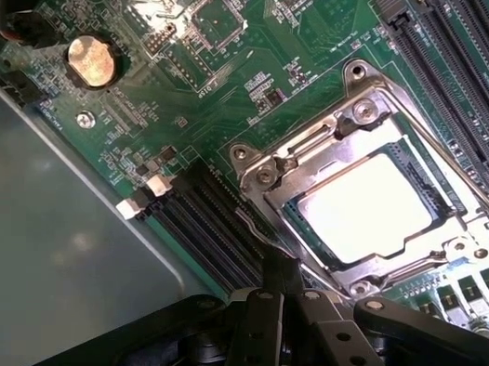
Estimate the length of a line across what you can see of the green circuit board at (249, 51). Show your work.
Physical size ≈ 14.5 cm
Edges: (30, 78), (387, 35)
Size in the image = √((387 - 30)² + (78 - 35)²) = 360 px
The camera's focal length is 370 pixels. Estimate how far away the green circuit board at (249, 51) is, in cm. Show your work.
Depth = focal length · physical size / size in the image = 370 · 14.5 / 360 = 14.9 cm
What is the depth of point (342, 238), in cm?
15.2
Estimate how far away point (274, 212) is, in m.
0.156
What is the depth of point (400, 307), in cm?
10.0
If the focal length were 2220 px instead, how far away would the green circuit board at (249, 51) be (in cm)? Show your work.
Depth = focal length · physical size / size in the image = 2220 · 14.5 / 360 = 89.4 cm
